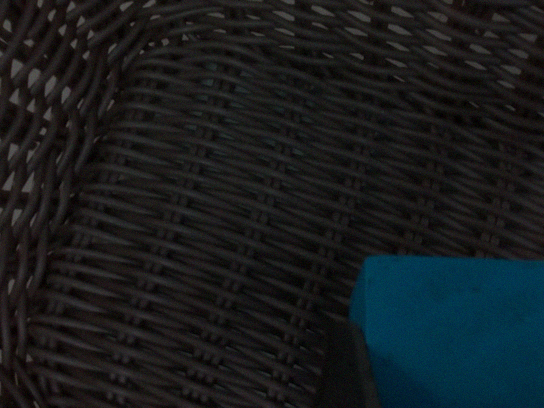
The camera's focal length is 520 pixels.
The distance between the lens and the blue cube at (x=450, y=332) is 10.3 cm.
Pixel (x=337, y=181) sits 16.2 cm from the camera.
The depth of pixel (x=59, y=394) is 15.7 cm.
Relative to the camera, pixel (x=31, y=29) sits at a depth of 14.6 cm.
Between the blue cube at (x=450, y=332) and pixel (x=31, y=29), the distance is 13.4 cm.
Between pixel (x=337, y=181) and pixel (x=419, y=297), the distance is 6.3 cm.
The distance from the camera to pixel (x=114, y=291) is 15.9 cm.
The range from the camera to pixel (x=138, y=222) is 16.2 cm.
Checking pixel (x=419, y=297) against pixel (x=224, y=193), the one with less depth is pixel (x=419, y=297).
